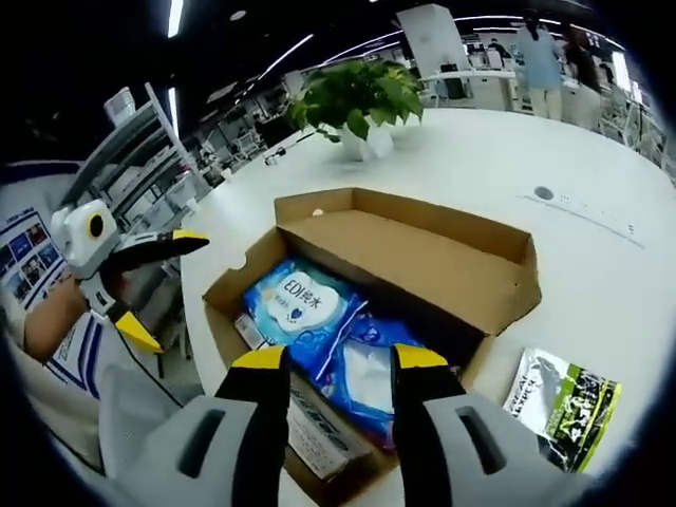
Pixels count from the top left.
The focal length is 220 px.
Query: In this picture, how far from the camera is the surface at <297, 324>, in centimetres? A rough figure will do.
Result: The surface at <297, 324> sits about 23 cm away.
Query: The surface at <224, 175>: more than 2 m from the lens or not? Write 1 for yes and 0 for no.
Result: 0
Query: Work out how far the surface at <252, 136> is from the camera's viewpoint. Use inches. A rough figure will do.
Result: About 177 in from the camera.
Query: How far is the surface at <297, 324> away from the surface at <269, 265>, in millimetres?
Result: Straight line: 121 mm.
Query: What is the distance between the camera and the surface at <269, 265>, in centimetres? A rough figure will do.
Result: The camera is 32 cm from the surface at <269, 265>.
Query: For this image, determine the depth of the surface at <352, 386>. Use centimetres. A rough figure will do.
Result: About 15 cm from the camera.
